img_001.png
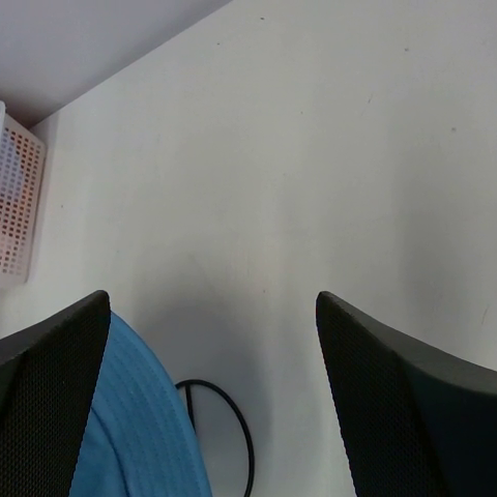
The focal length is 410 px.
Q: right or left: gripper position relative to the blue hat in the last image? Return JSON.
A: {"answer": "right"}
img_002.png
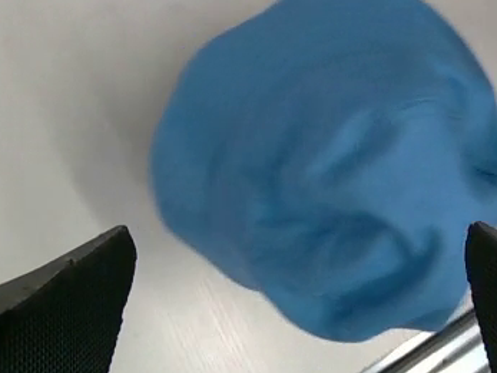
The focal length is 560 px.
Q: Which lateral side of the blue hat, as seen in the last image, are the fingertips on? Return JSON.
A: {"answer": "left"}
